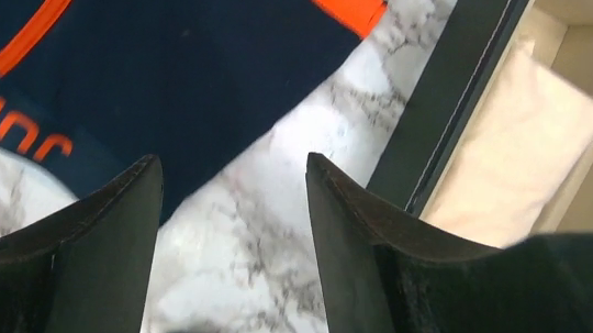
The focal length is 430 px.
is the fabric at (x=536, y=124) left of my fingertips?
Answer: no
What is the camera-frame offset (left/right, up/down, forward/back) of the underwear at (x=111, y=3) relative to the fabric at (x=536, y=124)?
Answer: left: 196 millimetres, up: 57 millimetres, forward: 13 millimetres
